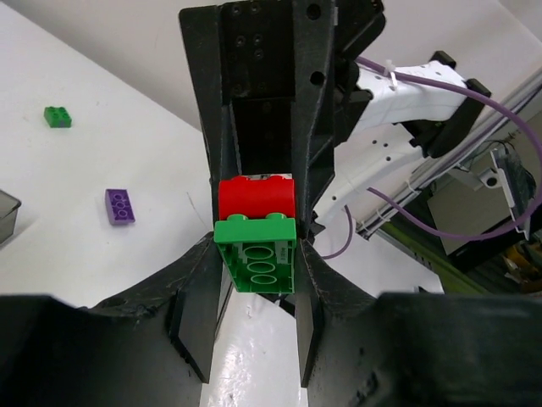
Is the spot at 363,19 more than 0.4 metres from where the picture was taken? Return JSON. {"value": false}
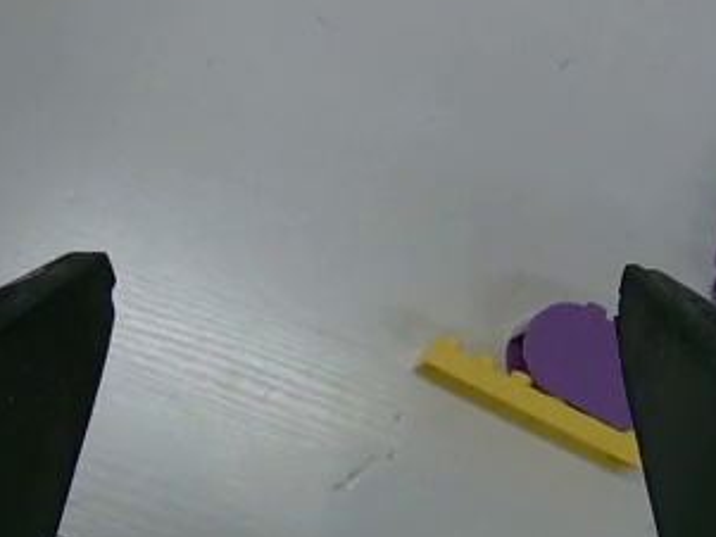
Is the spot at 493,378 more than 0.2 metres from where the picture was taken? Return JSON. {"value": true}
